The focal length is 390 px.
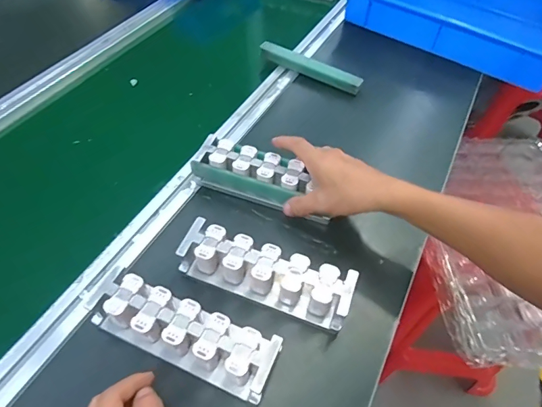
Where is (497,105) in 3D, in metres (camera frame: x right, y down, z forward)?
(0.847, -0.367, 1.458)

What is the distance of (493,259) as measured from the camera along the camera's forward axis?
1.198 ft

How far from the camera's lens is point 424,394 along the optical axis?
100.9 centimetres

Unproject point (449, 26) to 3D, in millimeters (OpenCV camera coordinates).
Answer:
(323, -322, 708)

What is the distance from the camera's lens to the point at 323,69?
682 millimetres

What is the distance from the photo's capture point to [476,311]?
69.7 cm

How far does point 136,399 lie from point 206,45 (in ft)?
2.757

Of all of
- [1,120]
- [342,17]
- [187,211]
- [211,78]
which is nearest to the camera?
[187,211]

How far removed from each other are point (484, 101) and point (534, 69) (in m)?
0.896

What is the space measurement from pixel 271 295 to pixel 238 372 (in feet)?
0.321

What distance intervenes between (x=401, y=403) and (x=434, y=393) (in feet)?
0.363

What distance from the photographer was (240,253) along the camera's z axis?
42.2 cm

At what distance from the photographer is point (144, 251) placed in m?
0.469

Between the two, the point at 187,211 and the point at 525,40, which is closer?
the point at 187,211

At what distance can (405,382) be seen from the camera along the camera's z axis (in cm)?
101.5

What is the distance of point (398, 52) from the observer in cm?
79.2

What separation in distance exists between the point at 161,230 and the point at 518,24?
91.5 cm

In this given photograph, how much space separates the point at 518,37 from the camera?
0.899m

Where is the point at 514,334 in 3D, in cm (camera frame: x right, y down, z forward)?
(41.8, 22.4, 67.0)

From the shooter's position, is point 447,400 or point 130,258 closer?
point 130,258

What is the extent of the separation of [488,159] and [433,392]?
61.2cm

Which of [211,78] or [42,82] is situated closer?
[42,82]

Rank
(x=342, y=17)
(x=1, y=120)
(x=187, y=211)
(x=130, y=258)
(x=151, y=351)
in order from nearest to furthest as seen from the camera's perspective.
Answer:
(x=151, y=351) → (x=130, y=258) → (x=187, y=211) → (x=1, y=120) → (x=342, y=17)
